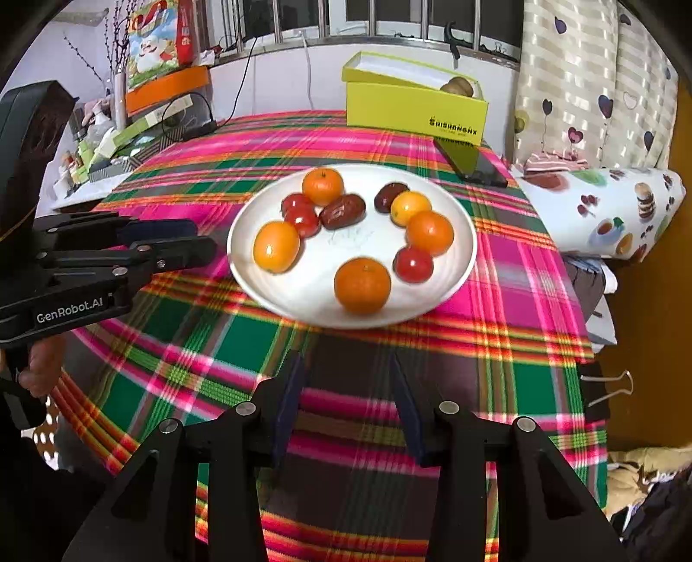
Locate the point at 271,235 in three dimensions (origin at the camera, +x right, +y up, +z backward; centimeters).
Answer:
(-5.1, 3.8, -17.8)

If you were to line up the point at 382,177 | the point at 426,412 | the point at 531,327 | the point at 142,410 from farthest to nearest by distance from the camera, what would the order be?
the point at 382,177 → the point at 531,327 → the point at 142,410 → the point at 426,412

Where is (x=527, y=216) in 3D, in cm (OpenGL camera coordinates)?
(21.8, 8.7, -25.2)

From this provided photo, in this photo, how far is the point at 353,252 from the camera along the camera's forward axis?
0.21 meters

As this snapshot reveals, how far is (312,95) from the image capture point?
630 mm

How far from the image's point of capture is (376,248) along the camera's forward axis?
0.680 feet

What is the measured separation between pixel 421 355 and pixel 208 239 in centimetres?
14.4

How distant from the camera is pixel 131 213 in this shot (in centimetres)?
29.3

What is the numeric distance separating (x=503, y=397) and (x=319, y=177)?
8.96 inches

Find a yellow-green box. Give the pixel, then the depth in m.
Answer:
[414,108], 0.396 m

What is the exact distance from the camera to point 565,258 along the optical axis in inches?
16.57

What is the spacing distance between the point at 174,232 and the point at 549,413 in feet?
0.90

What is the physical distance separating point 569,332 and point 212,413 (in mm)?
260

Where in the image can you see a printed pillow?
[606,212]

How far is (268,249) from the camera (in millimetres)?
176

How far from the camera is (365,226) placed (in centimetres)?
22.6

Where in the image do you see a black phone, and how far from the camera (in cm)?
(471, 166), 31.4 cm

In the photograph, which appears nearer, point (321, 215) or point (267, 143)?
point (321, 215)

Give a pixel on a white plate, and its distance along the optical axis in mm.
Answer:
(312, 298), 180 mm

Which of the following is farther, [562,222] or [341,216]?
[562,222]

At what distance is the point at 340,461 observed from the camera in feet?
0.38
